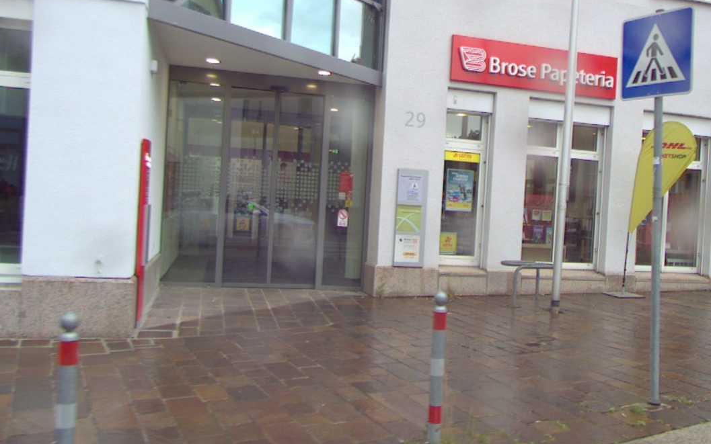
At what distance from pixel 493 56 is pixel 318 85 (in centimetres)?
270

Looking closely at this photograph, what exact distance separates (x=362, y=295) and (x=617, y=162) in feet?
15.5

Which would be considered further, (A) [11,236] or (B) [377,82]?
(B) [377,82]

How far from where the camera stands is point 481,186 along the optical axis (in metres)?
10.3

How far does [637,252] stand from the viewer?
1164 cm

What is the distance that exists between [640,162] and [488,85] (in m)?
2.67

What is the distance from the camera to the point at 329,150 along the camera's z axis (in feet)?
33.2

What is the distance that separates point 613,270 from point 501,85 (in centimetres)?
348

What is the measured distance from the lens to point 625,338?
1082 centimetres

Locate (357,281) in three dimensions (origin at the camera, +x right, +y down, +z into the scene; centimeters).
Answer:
(4, 87, 1025)

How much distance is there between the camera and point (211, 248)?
32.0 ft

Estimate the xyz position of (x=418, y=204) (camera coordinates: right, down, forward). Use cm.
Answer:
(94, -25, 977)

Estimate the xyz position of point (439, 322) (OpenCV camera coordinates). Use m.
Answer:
(1.28, 1.47, 10.07)

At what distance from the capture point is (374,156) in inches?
385

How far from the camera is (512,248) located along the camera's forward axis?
1030cm

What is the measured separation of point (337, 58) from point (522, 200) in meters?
4.24

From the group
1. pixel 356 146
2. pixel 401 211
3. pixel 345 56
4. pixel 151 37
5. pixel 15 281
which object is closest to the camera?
pixel 15 281

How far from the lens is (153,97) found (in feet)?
27.8

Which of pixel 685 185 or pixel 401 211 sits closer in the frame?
pixel 401 211

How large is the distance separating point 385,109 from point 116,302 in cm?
475

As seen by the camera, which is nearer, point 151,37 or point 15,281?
point 15,281

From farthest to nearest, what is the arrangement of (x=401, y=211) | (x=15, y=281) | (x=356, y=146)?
(x=356, y=146)
(x=401, y=211)
(x=15, y=281)

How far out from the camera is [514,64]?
33.0ft
